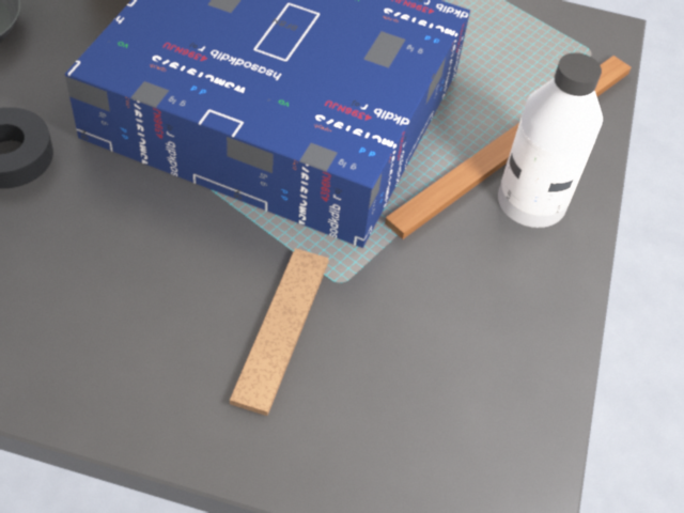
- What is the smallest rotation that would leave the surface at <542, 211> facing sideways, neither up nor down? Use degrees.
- approximately 0 deg
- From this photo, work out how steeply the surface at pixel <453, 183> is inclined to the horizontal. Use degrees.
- approximately 0 deg
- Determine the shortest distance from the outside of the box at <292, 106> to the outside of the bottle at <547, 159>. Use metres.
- approximately 0.08 meters
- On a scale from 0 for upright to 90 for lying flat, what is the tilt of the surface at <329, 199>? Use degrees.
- approximately 0 deg
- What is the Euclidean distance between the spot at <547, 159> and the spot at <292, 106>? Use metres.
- approximately 0.19 meters
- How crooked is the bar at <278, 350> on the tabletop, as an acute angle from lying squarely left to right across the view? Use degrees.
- approximately 73 deg
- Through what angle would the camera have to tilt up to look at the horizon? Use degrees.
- approximately 53 deg
